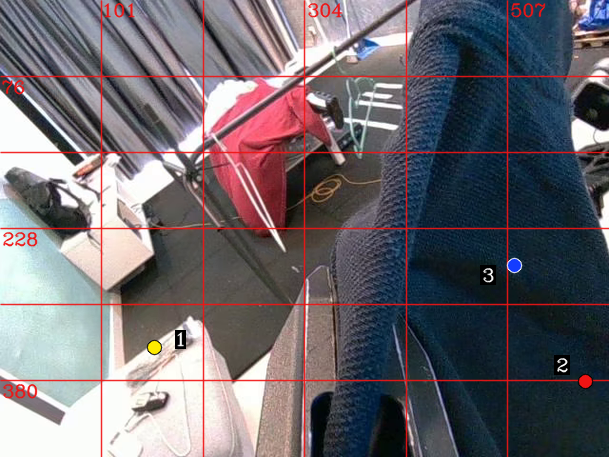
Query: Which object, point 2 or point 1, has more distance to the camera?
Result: Point 1
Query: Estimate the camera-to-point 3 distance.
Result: 0.090 metres
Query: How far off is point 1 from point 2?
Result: 1.308 metres
